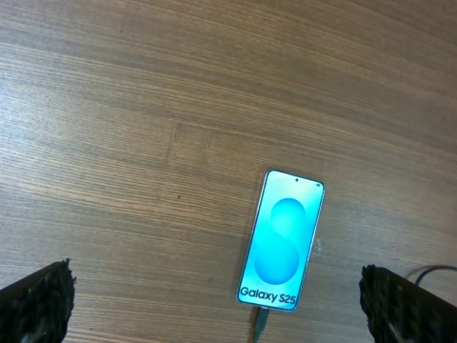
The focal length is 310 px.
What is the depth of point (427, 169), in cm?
38.2
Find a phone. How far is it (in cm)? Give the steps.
Position in the image: (291, 199)
Edge pixels: (265, 305), (297, 176)
Apparent size = sqrt((297 - 265)**2 + (305 - 176)**2) = 133 px
Actual size ~ 14.4 cm
Distance from the camera = focal length * actual size / apparent size = 310 * 14.4 / 133 = 33.6 cm
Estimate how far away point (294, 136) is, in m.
0.345
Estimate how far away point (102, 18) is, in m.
0.304
